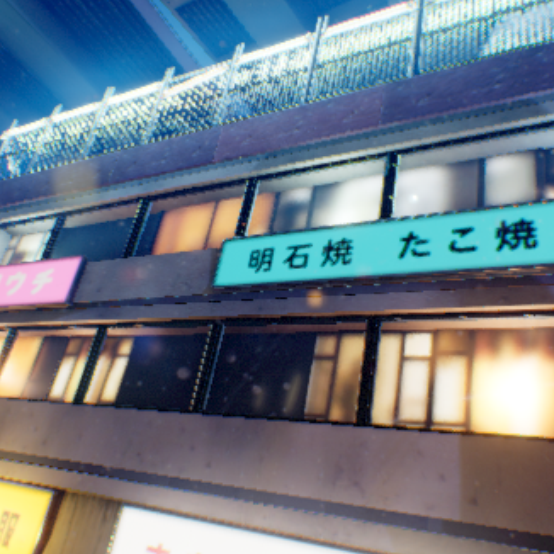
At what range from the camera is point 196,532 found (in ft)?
24.6

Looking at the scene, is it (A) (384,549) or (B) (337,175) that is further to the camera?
(B) (337,175)

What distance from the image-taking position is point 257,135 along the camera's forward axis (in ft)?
35.3

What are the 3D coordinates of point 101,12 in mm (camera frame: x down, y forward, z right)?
(-12580, 25580, -8404)

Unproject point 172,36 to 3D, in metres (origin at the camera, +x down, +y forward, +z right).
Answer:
(-12.04, 27.01, -5.27)

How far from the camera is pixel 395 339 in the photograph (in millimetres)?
8055

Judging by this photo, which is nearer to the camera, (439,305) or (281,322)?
(439,305)

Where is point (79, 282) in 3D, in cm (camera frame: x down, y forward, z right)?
(12, 1118, -412)

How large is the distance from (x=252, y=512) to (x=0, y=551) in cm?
489

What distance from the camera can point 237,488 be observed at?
7405mm

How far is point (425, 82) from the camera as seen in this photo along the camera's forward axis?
931 centimetres

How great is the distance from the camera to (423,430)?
22.1 feet

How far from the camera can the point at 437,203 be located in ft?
29.0

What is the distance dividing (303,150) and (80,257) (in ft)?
17.1

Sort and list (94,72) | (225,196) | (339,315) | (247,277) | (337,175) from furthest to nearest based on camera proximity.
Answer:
(94,72)
(225,196)
(337,175)
(247,277)
(339,315)

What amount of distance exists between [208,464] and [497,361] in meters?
4.23

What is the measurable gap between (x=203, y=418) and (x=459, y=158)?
19.2 ft

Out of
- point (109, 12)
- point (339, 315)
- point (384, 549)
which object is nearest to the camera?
point (384, 549)

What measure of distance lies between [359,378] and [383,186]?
10.6ft

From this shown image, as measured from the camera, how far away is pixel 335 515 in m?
6.65

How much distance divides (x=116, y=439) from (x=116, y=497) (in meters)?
0.91

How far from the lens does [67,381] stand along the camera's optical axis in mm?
10921

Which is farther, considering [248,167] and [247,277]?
[248,167]
